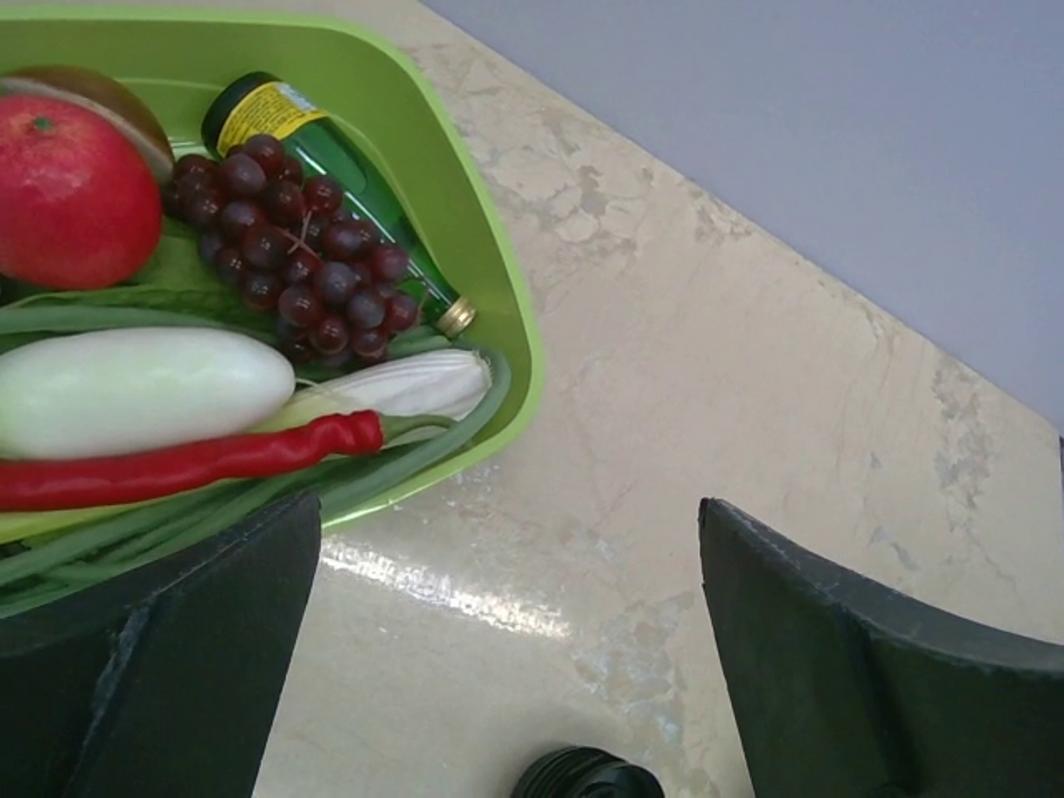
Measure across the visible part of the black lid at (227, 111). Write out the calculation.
Physical span ≈ 5.1 cm
Opposite edges: (203, 140), (261, 71)
Span in pixels = √((261 - 203)² + (140 - 71)²) = 90 px
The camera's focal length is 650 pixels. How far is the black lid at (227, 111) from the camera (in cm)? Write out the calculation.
Depth = focal length · physical span / span in pixels = 650 · 5.1 / 90 = 36.8 cm
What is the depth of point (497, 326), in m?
0.41
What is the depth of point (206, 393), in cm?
29.9
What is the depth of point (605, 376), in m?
0.51
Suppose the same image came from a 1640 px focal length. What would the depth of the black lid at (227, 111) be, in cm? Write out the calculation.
Depth = focal length · physical span / span in pixels = 1640 · 5.1 / 90 = 92.9 cm
